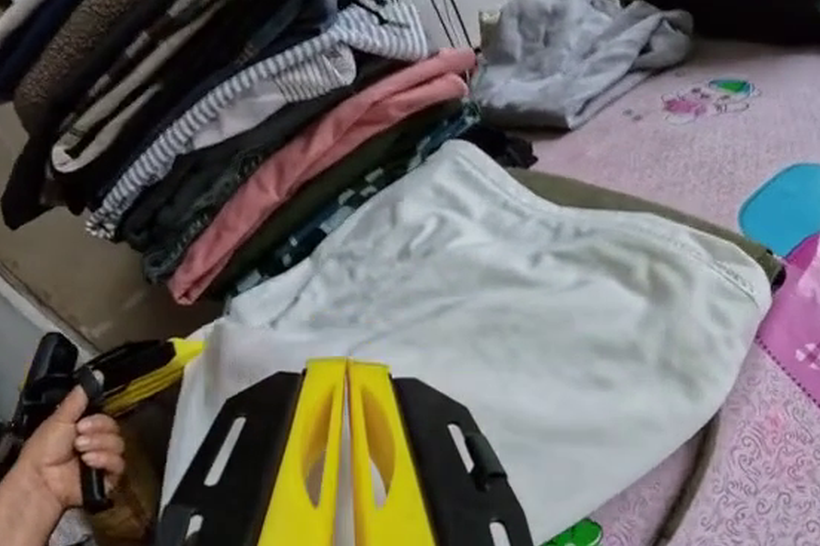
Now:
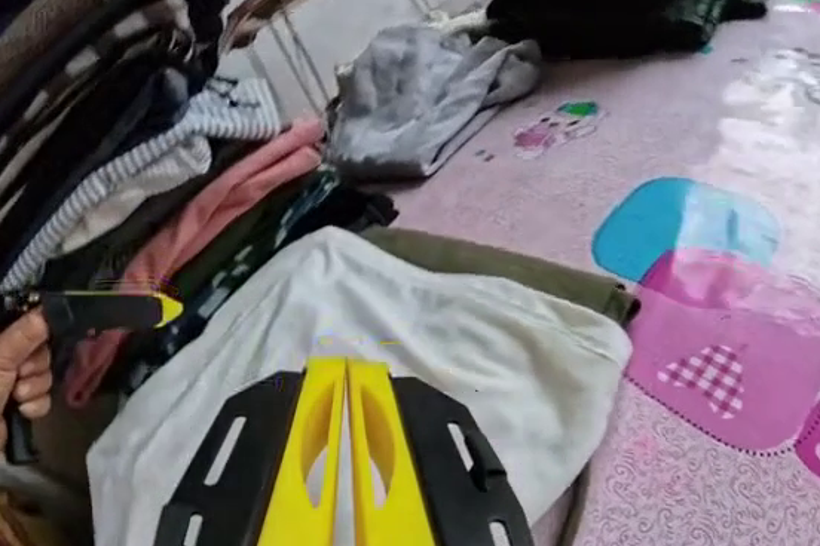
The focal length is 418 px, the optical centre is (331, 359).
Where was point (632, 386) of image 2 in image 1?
[769, 358]
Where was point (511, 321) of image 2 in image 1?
[656, 249]
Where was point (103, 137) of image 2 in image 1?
[247, 39]
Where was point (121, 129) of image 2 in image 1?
[266, 33]
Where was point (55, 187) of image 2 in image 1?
[193, 85]
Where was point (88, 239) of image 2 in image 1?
[221, 138]
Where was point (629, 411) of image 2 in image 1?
[763, 383]
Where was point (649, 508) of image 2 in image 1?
[770, 489]
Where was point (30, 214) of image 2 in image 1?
[164, 109]
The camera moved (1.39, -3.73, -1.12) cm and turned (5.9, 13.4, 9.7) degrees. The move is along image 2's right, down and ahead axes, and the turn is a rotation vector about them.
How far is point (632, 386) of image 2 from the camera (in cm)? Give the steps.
In image 1: (769, 358)
Lens distortion: too large to triangulate
Estimated depth ≈ 22.8 cm
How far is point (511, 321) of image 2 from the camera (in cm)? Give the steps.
In image 1: (656, 249)
Lens distortion: too large to triangulate
Estimated depth ≈ 23.8 cm
